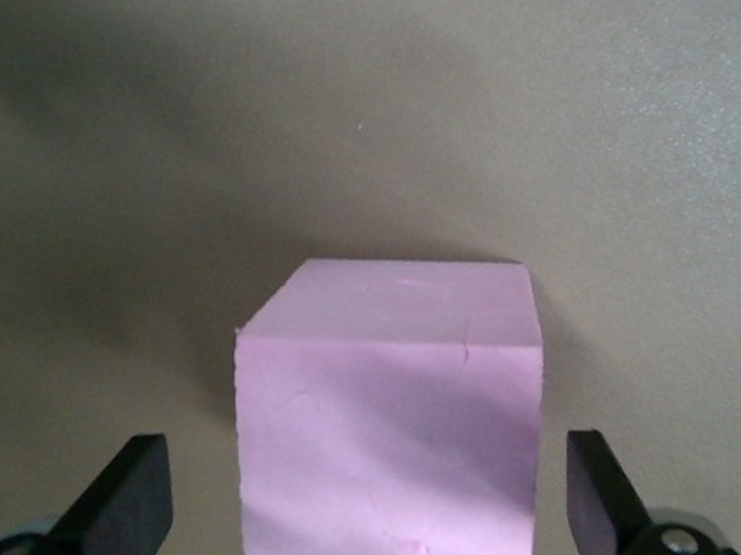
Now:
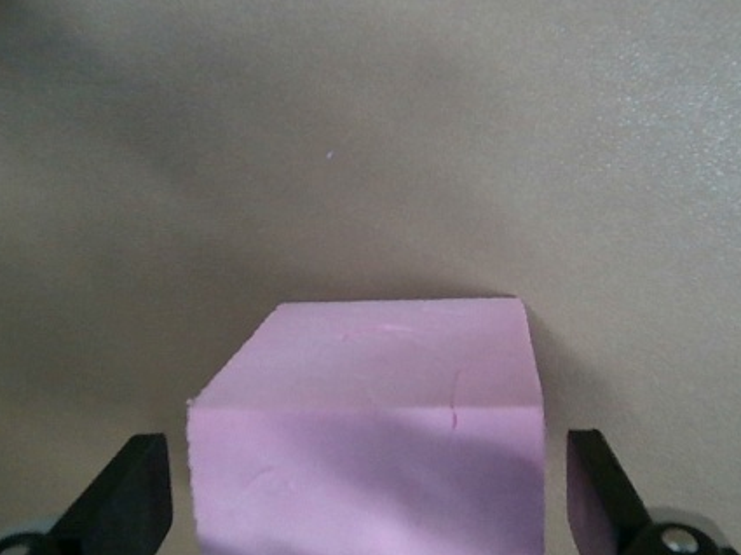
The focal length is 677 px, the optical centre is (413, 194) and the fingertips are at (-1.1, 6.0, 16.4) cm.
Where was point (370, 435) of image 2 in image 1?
[392, 367]
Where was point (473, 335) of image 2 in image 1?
[482, 292]
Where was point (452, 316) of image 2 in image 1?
[463, 275]
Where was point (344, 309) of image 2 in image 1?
[366, 266]
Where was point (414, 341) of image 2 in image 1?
[429, 293]
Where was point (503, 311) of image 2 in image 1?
[508, 273]
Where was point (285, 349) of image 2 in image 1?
[315, 294]
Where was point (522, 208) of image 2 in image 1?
[530, 183]
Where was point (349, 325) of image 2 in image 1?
[371, 278]
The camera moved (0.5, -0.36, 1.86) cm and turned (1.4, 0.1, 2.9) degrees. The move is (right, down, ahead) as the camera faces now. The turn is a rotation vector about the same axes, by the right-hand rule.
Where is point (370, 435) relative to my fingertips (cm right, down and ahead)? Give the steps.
Same point in image 1: (392, 367)
Lens distortion: small
Corrected for the turn = (392, 367) rotated by (-1.4, -0.1, -2.9) degrees = (400, 386)
Parallax in y = 386 - 435 = -49 px
Pixels from centre = 386 - 194 = 192 px
Depth = (focal length * move down - pixels from centre * move ahead) / parallax = (677 * (-0.36) - 192 * 1.86) / (-49) = (-243.72 - 357.12) / (-49) = -600.84 / (-49) = 12.3 cm
Right of the camera = (x - centre x) * depth / focal length = (370 - 413) * 12.3 / 677 = -0.8 cm
Down from the camera = (y - centre y) * depth / focal length = (435 - 194) * 12.3 / 677 = 4.4 cm
From the fingertips = (right, down, depth) - fingertips = (-0.8, 4.4, 12.3) - (-1.1, 6.0, 16.4) = (0.3, -1.6, -4.1) cm
Between the fingers? no
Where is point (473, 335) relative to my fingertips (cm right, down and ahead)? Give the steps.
Same point in image 1: (482, 292)
Lens distortion: small
Corrected for the turn = (482, 292) rotated by (-1.4, -0.1, -2.9) degrees = (486, 305)
Parallax in y = 305 - 335 = -30 px
Pixels from centre = 305 - 194 = 111 px
Depth = (focal length * move down - pixels from centre * move ahead) / parallax = (677 * (-0.36) - 111 * 1.86) / (-30) = (-243.72 - 206.46) / (-30) = -450.18 / (-30) = 15.0 cm
Right of the camera = (x - centre x) * depth / focal length = (473 - 413) * 15.0 / 677 = 1.3 cm
Down from the camera = (y - centre y) * depth / focal length = (335 - 194) * 15.0 / 677 = 3.1 cm
From the fingertips = (right, down, depth) - fingertips = (1.3, 3.1, 15.0) - (-1.1, 6.0, 16.4) = (2.4, -2.9, -1.4) cm
Between the fingers? no
